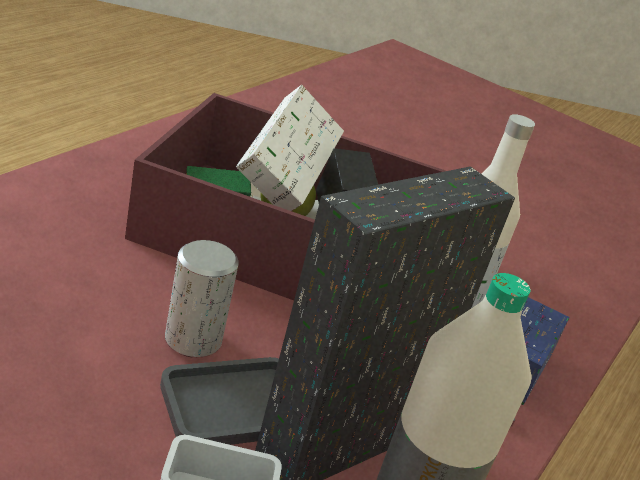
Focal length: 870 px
Say whether the spot at pixel <346, 231> is located less than 30 cm from the camera that shot this.
no
Find the real distance, not the image one, between the box at <291, 150> and the can at <200, 298>. I need it in cm.
approx. 28.0 cm
In this picture, how far from the camera is the can at <200, 298>? I need it in cm.
approx. 93.3 cm
What distance separates the box at <291, 150> from the camera? I need it in cm.
approx. 112.8 cm
Tell me the distance from the viewpoint to the spot at pixel <328, 455>. I need it in cm.
approx. 85.2 cm
